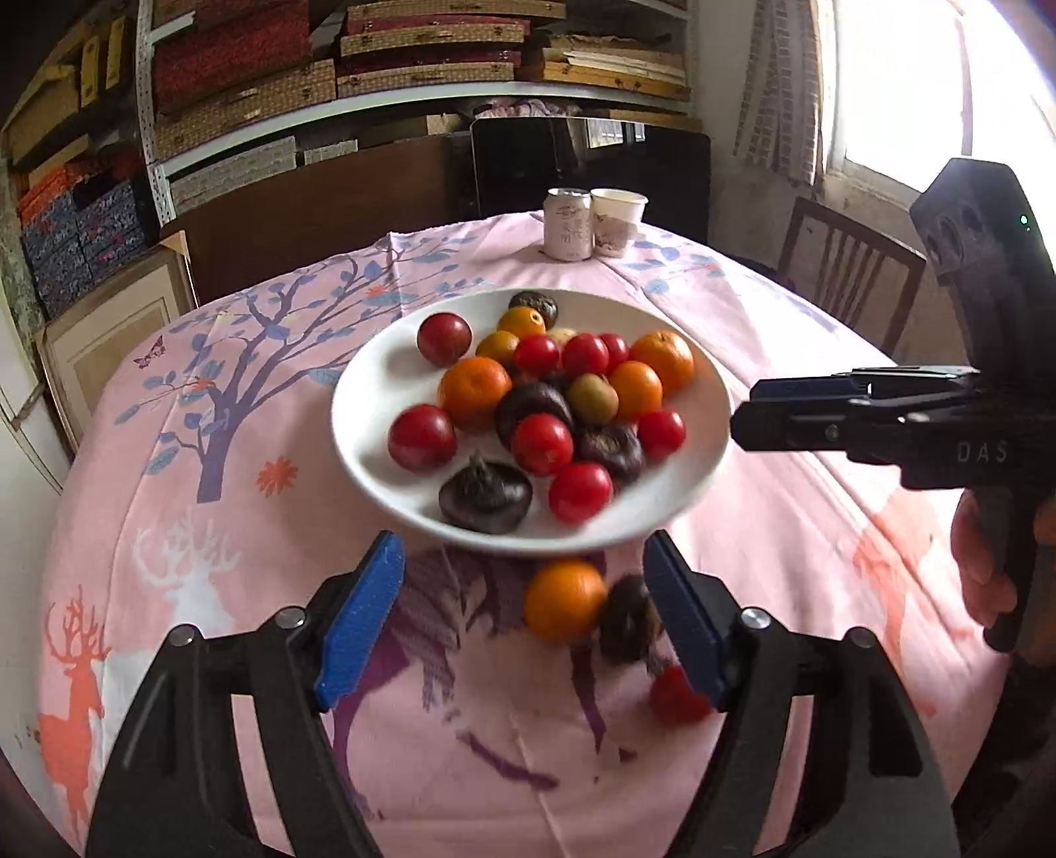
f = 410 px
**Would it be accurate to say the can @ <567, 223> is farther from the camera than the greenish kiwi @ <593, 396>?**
Yes.

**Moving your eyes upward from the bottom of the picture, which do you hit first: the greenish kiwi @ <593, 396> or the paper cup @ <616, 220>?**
The greenish kiwi.

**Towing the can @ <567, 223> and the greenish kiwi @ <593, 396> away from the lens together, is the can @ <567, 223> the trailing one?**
No.

